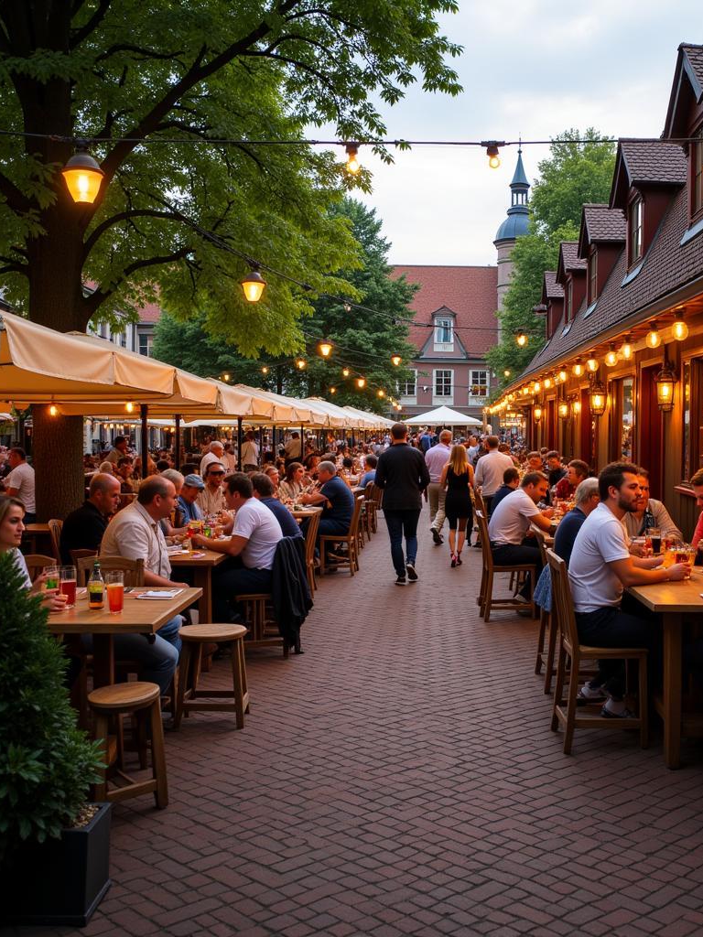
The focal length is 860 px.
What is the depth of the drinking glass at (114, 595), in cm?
507.8
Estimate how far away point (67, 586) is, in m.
5.301
